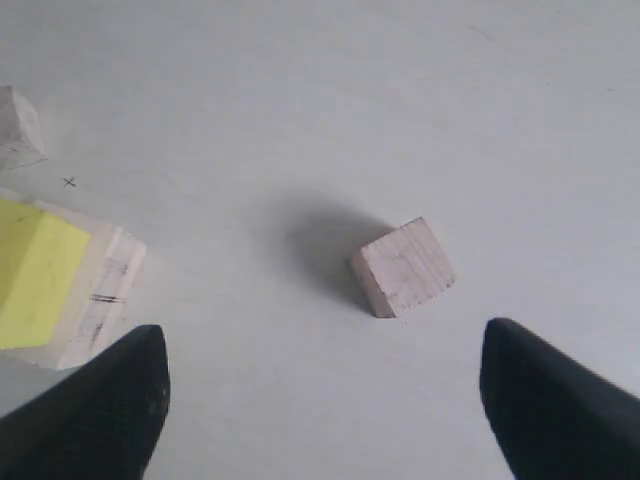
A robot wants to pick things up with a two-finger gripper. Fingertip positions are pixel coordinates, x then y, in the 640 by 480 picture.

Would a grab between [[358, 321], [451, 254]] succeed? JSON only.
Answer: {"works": true}

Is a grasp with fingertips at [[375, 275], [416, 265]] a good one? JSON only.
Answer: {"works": false, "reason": "too_narrow"}

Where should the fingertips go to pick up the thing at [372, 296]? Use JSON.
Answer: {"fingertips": [[338, 284], [451, 257]]}

